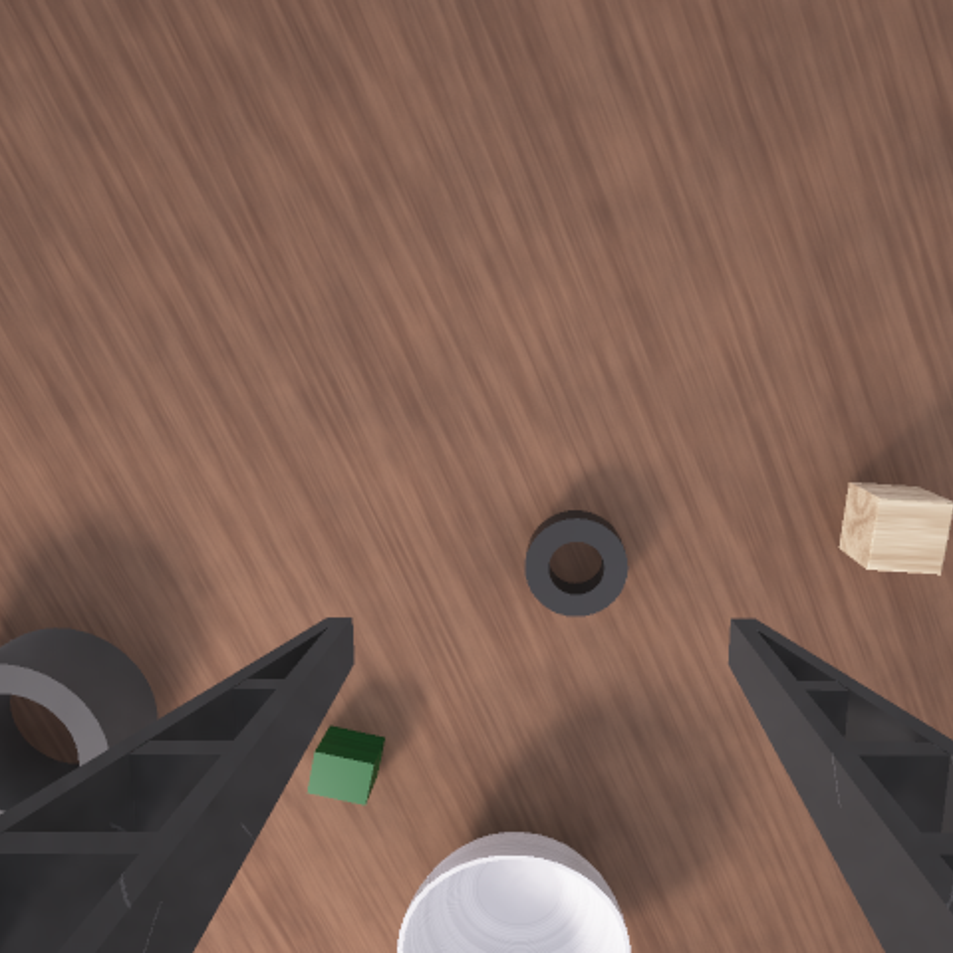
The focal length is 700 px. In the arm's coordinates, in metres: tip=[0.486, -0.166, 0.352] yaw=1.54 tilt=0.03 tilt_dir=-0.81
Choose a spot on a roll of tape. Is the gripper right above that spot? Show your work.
Roll of tape: pixel (580, 592)
Spot straight below the gripper: (553, 420)
Offset right in the image ≈ 0.017 m
Offset up in the image ≈ -0.099 m
Image right, in the arm's axes = (cos(yaw), sin(yaw)) = (cos(1.54), sin(1.54)) = (0.031, 1.000)
Image up, in the arm's axes = (-sin(yaw), cos(yaw)) = (-1.000, 0.031)
Move = offset right × image right + offset up × image up = 0.017 × (0.031, 1.000) + (-0.099) × (-1.000, 0.031) = (0.100, 0.014) m
New position = tip + move = (0.486, -0.166) + (0.100, 0.014) = (0.586, -0.152) m
Length of the move = √(0.100² + 0.014²) = 0.101 m
Lined up (within 0.02 m)? 0.101 ≥ 0.02, so no
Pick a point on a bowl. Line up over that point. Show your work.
Bowl: pixel (515, 902)
Spot straight below the gripper: (553, 420)
Offset right in the image ≈ -0.023 m
Offset up in the image ≈ -0.321 m
Image right, in the arm's axes = (cos(yaw), sin(yaw)) = (cos(1.54), sin(1.54)) = (0.031, 1.000)
Image up, in the arm's axes = (-sin(yaw), cos(yaw)) = (-1.000, 0.031)
Move = offset right × image right + offset up × image up = -0.023 × (0.031, 1.000) + (-0.321) × (-1.000, 0.031) = (0.320, -0.033) m
New position = tip + move = (0.486, -0.166) + (0.320, -0.033) = (0.806, -0.199) m
Length of the move = √(0.320² + (-0.033)²) = 0.322 m
Lined up already (within 0.02 m)? 0.322 ≥ 0.02, so no
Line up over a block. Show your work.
Block: pixel (896, 527)
Spot straight below the gripper: (553, 420)
Offset right in the image ≈ 0.183 m
Offset up in the image ≈ -0.050 m
Image right, in the arm's axes = (cos(yaw), sin(yaw)) = (cos(1.54), sin(1.54)) = (0.031, 1.000)
Image up, in the arm's axes = (-sin(yaw), cos(yaw)) = (-1.000, 0.031)
Move = offset right × image right + offset up × image up = 0.183 × (0.031, 1.000) + (-0.050) × (-1.000, 0.031) = (0.056, 0.181) m
New position = tip + move = (0.486, -0.166) + (0.056, 0.181) = (0.542, 0.015) m
Length of the move = √(0.056² + 0.181²) = 0.189 m
Lined up already (within 0.02 m)? 0.189 ≥ 0.02, so no
